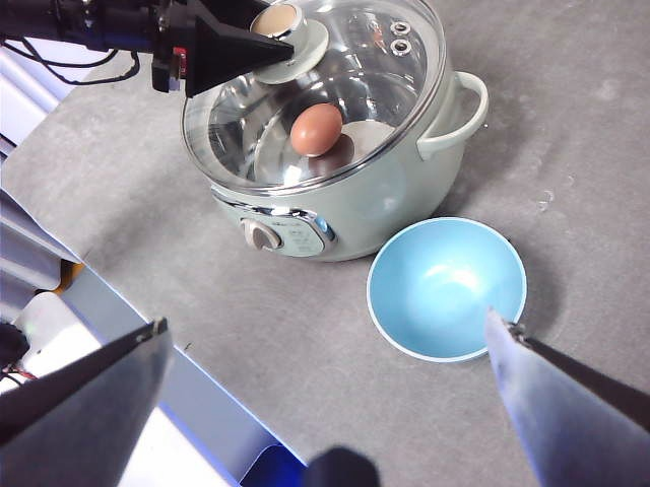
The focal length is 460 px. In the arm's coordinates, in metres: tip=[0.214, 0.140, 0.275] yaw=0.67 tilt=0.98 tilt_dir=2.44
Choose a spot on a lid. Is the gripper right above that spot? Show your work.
Lid: pixel (376, 92)
Where the gripper would land: (429, 461)
Gap right in the image ≈ -0.010 m
Gap up in the image ≈ 0.340 m
Image right, in the arm's axes = (cos(yaw), sin(yaw)) = (cos(0.67), sin(0.67)) = (0.784, 0.621)
Image up, in the arm's axes = (-sin(yaw), cos(yaw)) = (-0.621, 0.784)
Move = gap right × image right + gap up × image up = -0.010 × (0.784, 0.621) + 0.340 × (-0.621, 0.784) = (-0.219, 0.260) m
Target = tip + move = (0.214, 0.140) + (-0.219, 0.260) = (-0.005, 0.400) m
Length of the move = √((-0.219)² + 0.260²) = 0.340 m
Lined up (within 0.02 m)? 0.340 ≥ 0.02, so no
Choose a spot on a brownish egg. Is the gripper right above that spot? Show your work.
Brownish egg: pixel (317, 130)
Where the gripper would land: (429, 461)
Gap right in the image ≈ -0.064 m
Gap up in the image ≈ 0.273 m
Image right, in the arm's axes = (cos(yaw), sin(yaw)) = (cos(0.67), sin(0.67)) = (0.784, 0.621)
Image up, in the arm's axes = (-sin(yaw), cos(yaw)) = (-0.621, 0.784)
Move = gap right × image right + gap up × image up = -0.064 × (0.784, 0.621) + 0.273 × (-0.621, 0.784) = (-0.220, 0.174) m
Target = tip + move = (0.214, 0.140) + (-0.220, 0.174) = (-0.006, 0.314) m
Length of the move = √((-0.220)² + 0.174²) = 0.280 m
Lined up (within 0.02 m)? 0.280 ≥ 0.02, so no
